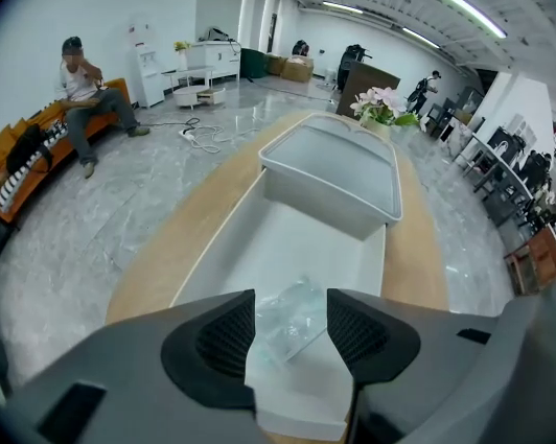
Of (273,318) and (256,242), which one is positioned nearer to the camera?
(273,318)

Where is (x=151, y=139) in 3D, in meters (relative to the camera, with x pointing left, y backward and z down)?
(1.155, -1.121, -0.725)

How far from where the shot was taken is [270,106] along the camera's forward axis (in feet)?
5.89

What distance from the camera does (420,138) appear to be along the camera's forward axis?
2.35 m

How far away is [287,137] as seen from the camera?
235 mm

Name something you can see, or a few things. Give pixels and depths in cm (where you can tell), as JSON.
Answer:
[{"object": "orange sofa", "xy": [48, 117]}, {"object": "white open box", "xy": [317, 239], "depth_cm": 22.2}, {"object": "wooden table", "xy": [421, 266], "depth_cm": 22.4}, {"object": "lid", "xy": [334, 167], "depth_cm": 20.4}]

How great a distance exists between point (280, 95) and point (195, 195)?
281.8cm

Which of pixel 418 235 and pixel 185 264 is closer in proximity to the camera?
pixel 185 264

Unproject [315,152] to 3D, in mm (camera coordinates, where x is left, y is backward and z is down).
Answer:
(-55, -220, -105)

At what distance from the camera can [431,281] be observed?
0.21 meters

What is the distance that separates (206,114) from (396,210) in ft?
6.51

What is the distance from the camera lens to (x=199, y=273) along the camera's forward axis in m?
0.14

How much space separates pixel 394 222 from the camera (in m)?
0.16

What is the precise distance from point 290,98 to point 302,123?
2579mm

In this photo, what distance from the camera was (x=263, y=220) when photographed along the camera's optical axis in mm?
230

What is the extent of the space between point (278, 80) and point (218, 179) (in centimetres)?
427.2

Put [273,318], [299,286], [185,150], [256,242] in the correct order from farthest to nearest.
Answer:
[185,150], [256,242], [299,286], [273,318]

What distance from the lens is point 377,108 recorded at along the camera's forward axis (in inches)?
14.78
